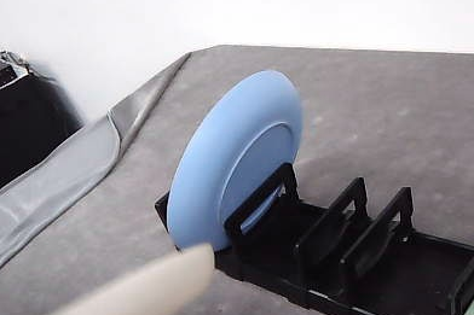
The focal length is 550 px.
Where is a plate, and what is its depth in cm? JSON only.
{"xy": [248, 135], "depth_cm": 47.9}
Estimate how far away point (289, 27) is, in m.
0.965
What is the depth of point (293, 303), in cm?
52.1
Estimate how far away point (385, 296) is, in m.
0.485
